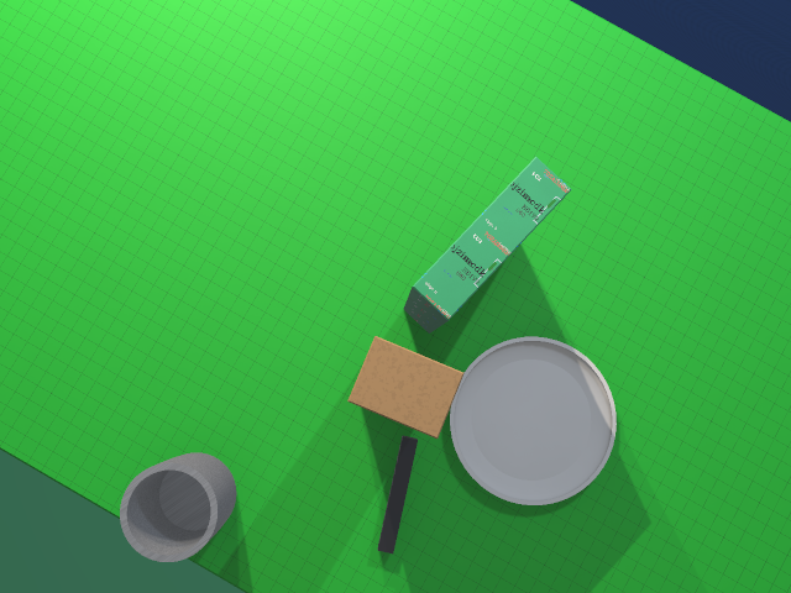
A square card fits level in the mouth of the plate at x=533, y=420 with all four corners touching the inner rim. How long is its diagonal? 12.6 cm.
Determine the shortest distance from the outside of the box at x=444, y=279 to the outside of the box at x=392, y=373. 2.5 cm.
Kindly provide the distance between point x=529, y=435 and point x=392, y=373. 21.8 cm.
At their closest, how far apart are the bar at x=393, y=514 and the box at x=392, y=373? 1.7 cm.
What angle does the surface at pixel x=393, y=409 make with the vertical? 90 degrees.
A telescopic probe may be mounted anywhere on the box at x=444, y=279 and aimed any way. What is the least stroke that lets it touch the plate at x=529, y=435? 4.1 cm.
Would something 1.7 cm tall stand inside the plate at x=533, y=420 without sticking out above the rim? Nope.
